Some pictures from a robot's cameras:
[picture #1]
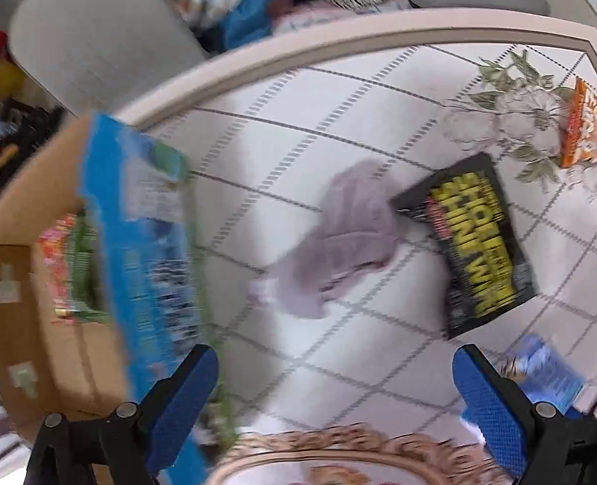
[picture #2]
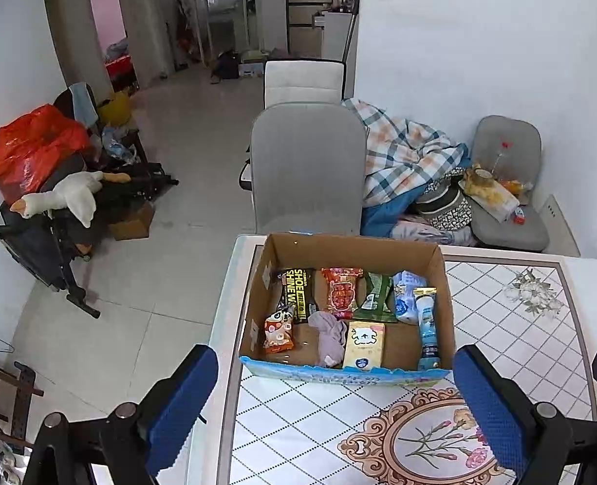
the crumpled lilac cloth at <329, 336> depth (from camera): 48.5 cm
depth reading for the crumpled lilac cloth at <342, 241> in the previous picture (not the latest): 19.9 cm
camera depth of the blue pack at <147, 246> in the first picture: 16.4 cm
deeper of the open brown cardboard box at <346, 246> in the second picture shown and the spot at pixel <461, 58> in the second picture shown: the spot at pixel <461, 58> in the second picture shown
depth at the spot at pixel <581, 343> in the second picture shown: 43.9 cm
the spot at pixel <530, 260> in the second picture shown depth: 59.9 cm
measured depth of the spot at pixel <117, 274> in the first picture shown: 13.4 cm
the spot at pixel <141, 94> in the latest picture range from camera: 346.6 cm
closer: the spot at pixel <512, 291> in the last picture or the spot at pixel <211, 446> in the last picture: the spot at pixel <211, 446> in the last picture
